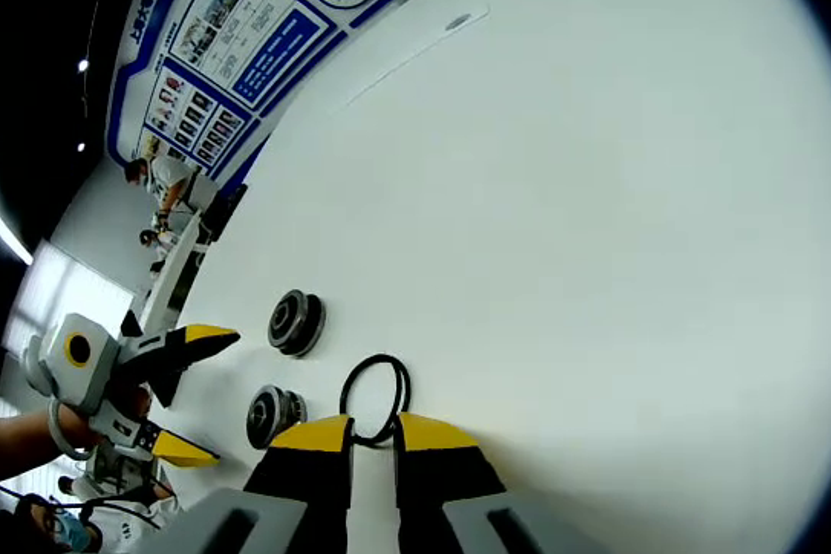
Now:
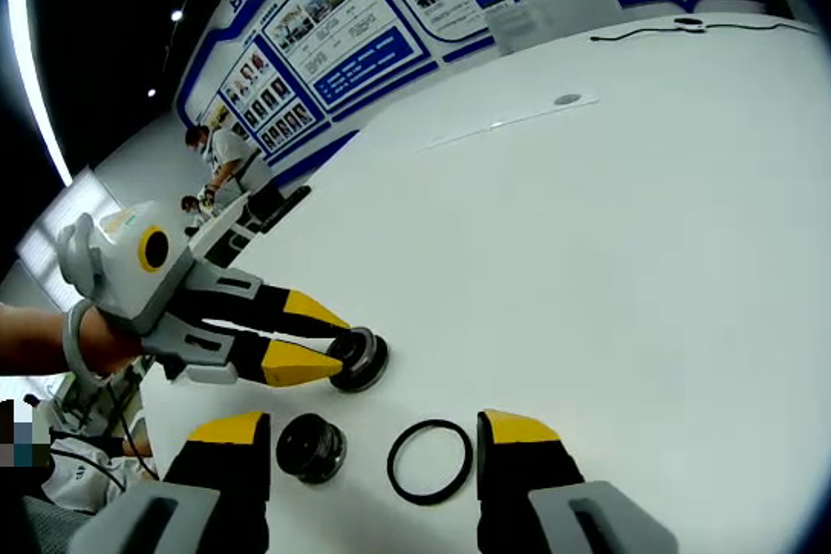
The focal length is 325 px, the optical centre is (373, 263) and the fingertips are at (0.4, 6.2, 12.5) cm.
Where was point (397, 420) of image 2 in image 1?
[341, 367]
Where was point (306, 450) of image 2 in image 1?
[267, 422]
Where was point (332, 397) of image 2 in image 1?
[283, 363]
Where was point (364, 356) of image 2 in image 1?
[297, 317]
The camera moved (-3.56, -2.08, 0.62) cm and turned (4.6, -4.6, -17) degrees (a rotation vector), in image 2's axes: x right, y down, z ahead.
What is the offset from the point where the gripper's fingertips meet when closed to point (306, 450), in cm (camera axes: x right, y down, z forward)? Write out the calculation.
Same point in image 1: (267, 422)
Lens distortion: too large to triangulate
Estimated depth ~ 15.4 cm
Right of the camera ~ -3.7 cm
Down from the camera ~ 10.2 cm
Offset = (right, down, depth) - fingertips = (-3.7, 10.2, 15.4) - (0.4, 6.2, 12.5) = (-4.1, 4.0, 2.9) cm
Between the fingers? no
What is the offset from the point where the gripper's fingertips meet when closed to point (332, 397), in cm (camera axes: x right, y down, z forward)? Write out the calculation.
Same point in image 1: (283, 363)
Lens distortion: too large to triangulate
Estimated depth ~ 20.4 cm
Right of the camera ~ -2.7 cm
Down from the camera ~ 8.9 cm
Offset = (right, down, depth) - fingertips = (-2.7, 8.9, 20.4) - (0.4, 6.2, 12.5) = (-3.1, 2.7, 7.9) cm
Between the fingers? no
